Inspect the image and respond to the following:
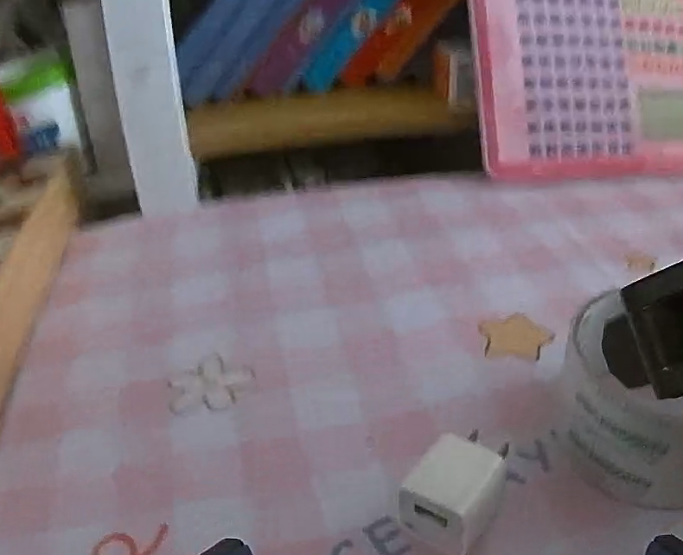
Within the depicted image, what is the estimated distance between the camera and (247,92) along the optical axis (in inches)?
19.77

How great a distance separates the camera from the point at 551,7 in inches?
16.39

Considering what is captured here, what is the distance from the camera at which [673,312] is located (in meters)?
0.089

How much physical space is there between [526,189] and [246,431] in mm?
267

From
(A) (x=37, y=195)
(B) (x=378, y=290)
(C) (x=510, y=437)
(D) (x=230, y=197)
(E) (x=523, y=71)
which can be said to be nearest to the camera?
(C) (x=510, y=437)

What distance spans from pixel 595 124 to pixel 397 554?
1.144 ft

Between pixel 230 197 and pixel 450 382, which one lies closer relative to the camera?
pixel 450 382

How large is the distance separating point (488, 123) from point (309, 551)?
12.34 inches

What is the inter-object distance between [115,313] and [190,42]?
0.236 meters

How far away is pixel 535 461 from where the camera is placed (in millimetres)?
229

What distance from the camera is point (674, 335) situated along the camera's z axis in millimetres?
90

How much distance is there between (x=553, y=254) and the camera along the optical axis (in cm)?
35.3

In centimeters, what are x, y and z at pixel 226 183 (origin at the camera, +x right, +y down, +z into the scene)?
(-8.5, -7.0, 46.9)

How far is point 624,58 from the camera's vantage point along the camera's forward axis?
42.7cm

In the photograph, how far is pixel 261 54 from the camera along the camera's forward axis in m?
0.479

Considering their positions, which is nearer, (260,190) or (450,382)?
(450,382)

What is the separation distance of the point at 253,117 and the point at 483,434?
316mm

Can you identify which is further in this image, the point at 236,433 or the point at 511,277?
the point at 511,277

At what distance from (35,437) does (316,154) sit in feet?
1.012

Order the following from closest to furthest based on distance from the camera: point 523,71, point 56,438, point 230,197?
point 56,438 → point 523,71 → point 230,197

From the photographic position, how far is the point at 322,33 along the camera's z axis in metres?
0.476

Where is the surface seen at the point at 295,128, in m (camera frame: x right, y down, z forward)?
(-0.035, -0.107, 0.456)

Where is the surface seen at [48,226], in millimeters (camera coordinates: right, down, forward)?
(-186, -38, 381)
